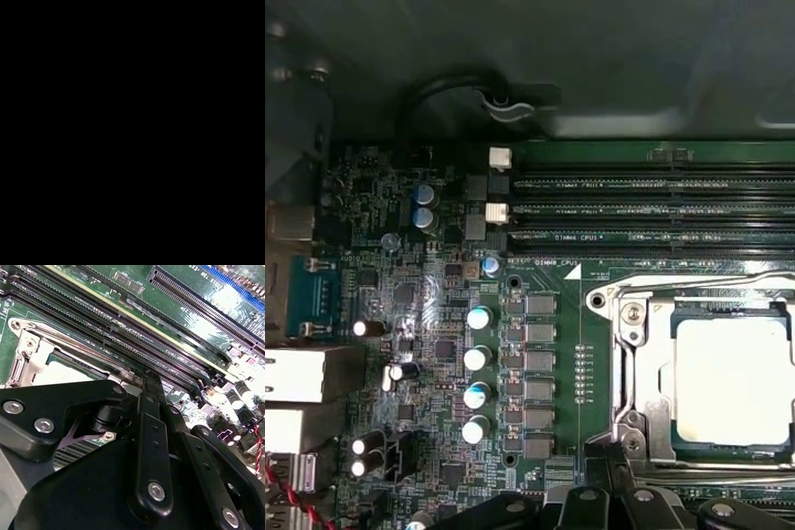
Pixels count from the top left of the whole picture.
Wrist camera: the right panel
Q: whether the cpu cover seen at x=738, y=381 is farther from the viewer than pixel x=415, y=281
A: no
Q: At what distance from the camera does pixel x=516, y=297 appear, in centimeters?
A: 16.7
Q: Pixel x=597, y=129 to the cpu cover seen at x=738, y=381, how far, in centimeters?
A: 10.6
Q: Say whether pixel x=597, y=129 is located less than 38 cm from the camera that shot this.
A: yes
